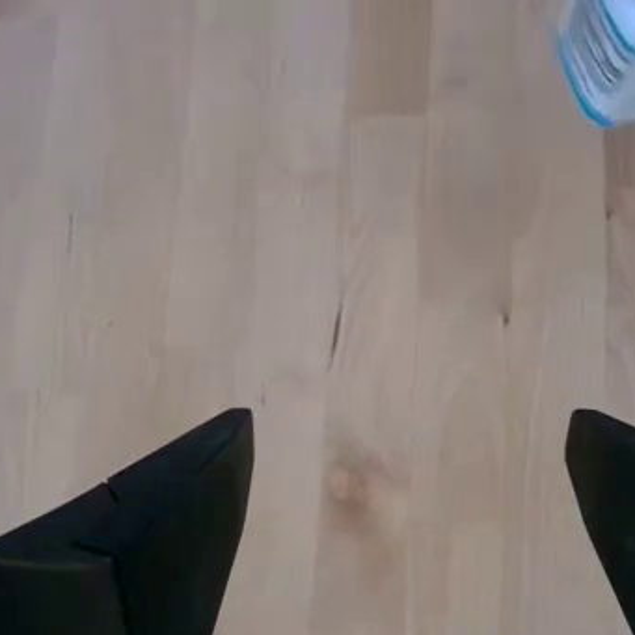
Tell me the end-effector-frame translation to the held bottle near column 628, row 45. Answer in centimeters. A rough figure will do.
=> right by 8 cm, up by 8 cm, forward by 13 cm
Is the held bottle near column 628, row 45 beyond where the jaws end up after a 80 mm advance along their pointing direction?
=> yes
